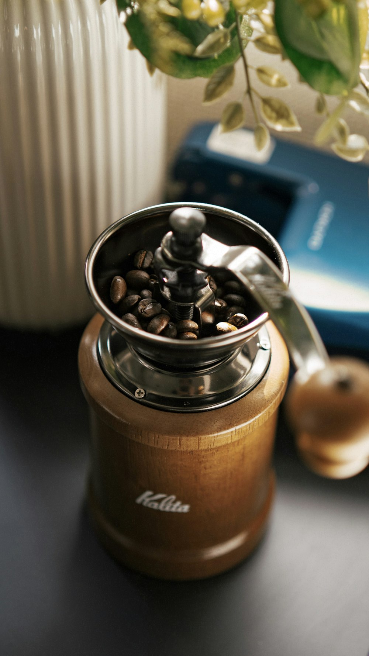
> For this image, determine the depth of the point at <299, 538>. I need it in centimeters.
52.1 cm.
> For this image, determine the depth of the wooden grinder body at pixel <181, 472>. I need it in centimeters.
44.0 cm.
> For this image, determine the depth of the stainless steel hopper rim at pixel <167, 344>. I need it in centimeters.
38.7 cm.
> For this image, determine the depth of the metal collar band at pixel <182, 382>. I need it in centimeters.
43.7 cm.
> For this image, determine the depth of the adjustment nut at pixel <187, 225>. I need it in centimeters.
38.7 cm.
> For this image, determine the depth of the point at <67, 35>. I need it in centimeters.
47.2 cm.
